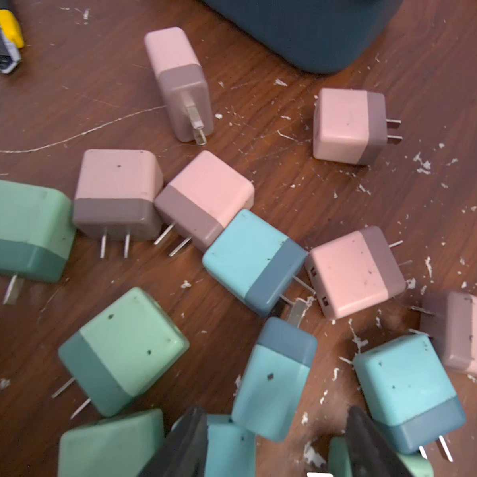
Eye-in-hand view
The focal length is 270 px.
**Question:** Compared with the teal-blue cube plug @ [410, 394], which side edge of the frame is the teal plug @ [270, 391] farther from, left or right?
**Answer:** right

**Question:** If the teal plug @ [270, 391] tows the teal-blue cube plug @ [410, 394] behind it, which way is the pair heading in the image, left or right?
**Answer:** left

